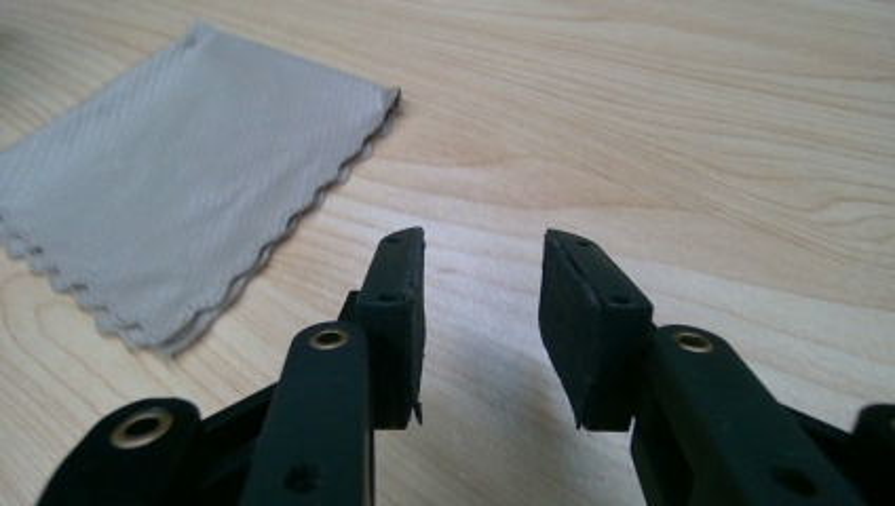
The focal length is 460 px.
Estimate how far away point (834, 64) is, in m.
0.177
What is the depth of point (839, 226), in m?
0.137
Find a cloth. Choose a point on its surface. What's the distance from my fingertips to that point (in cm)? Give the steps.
Where the fingertips would meet: at (483, 279), depth ≈ 11.2 cm
Cloth: at (159, 186), depth ≈ 17.2 cm
Ahead = object depth - fingertip depth = 17.2 - 11.2 = 6.0 cm
Right of the fingertips ≈ -11.7 cm
Down from the fingertips ≈ -3.2 cm
Straight-line distance = √(ahead² + right² + down²) = √(6.0² + (-11.7)² + (-3.2)²) = 13.5 cm
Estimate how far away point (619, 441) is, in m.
0.110
